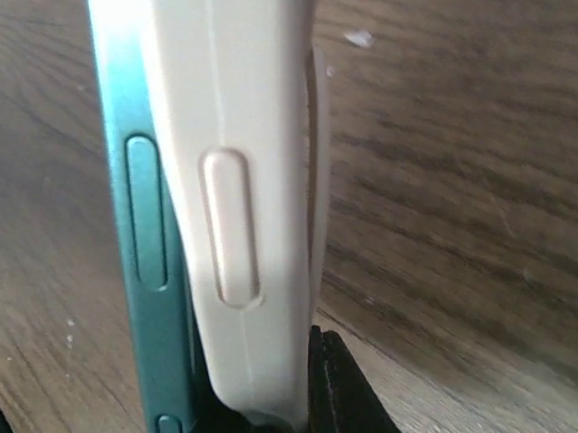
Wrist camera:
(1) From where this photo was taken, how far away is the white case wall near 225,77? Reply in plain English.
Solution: Relative to the camera, the white case wall near 225,77 sits at a depth of 35 mm.
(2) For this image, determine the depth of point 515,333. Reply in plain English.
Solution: The range from the camera to point 515,333 is 130 mm.
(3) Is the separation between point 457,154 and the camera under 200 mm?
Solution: yes
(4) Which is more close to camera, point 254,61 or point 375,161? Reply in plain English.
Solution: Looking at point 254,61 and point 375,161, the camera sits closer to point 254,61.
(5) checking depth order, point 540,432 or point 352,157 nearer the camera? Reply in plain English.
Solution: Measured from the camera, the closer of point 540,432 and point 352,157 is point 540,432.
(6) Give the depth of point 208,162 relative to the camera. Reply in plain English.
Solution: In this image, the depth of point 208,162 is roughly 38 mm.
